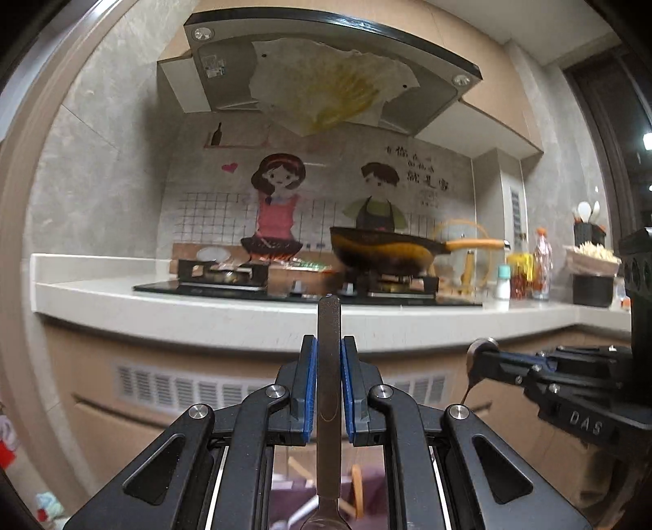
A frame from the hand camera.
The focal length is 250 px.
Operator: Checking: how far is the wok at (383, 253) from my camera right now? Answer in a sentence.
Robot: The wok at (383, 253) appears at a camera distance of 563 millimetres.
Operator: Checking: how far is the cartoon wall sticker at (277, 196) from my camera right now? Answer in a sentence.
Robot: The cartoon wall sticker at (277, 196) appears at a camera distance of 875 millimetres.
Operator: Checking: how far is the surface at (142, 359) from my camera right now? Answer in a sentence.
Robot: The surface at (142, 359) appears at a camera distance of 285 millimetres.
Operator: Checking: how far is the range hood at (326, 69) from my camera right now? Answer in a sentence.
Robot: The range hood at (326, 69) appears at a camera distance of 565 millimetres.
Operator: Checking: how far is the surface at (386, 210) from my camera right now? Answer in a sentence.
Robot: The surface at (386, 210) appears at a camera distance of 957 millimetres.
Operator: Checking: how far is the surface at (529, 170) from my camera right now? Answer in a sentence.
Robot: The surface at (529, 170) appears at a camera distance of 850 millimetres.
